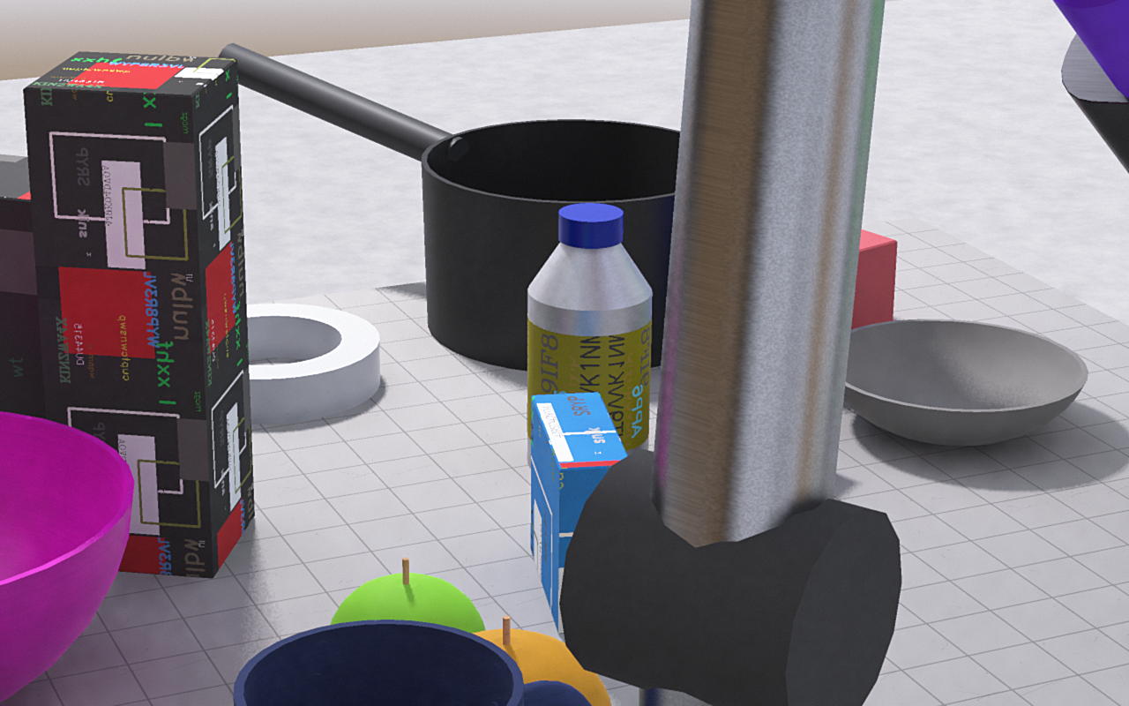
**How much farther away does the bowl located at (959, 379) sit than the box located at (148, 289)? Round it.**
Close to 26cm.

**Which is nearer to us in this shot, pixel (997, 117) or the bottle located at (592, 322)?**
The bottle located at (592, 322), it seems.

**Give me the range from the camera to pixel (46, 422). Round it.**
Approximately 99cm.

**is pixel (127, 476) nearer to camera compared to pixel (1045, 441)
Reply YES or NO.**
YES

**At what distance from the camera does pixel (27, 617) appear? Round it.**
It's roughly 86cm from the lens.

